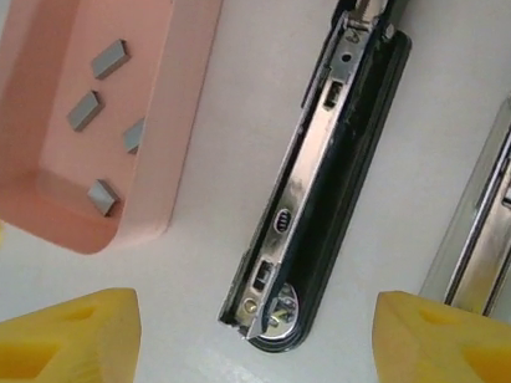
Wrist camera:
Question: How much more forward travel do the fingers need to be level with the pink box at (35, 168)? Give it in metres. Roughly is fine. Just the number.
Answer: 0.20

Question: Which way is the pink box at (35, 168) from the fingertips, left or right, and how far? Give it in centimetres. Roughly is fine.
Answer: left: 14

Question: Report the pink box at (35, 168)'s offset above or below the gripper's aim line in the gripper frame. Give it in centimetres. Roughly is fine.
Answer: down: 9

